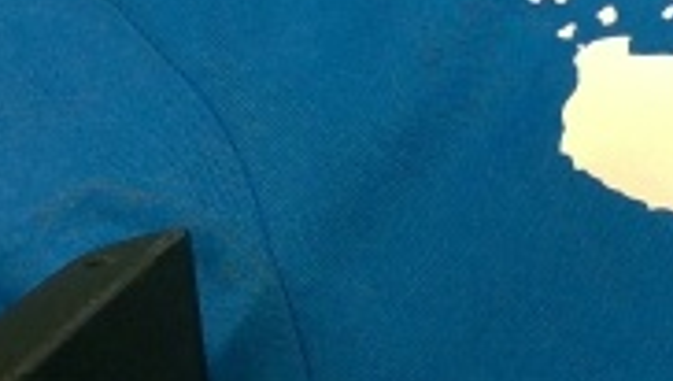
### Looking at this photo, what's the depth of pixel (x=282, y=86)?
(1) 120 mm
(2) 214 mm
1

### Farther one, pixel (x=652, y=286) or pixel (x=160, y=135)?
(1) pixel (x=652, y=286)
(2) pixel (x=160, y=135)
2

### Give me the range from the camera to pixel (x=256, y=35).
(1) 126 mm
(2) 262 mm
1

### what depth is pixel (x=164, y=168) at
(1) 240 mm
(2) 57 mm
(3) 117 mm
3

### Check: pixel (x=367, y=186) nearer than 69 mm to camera?
(1) No
(2) Yes
1

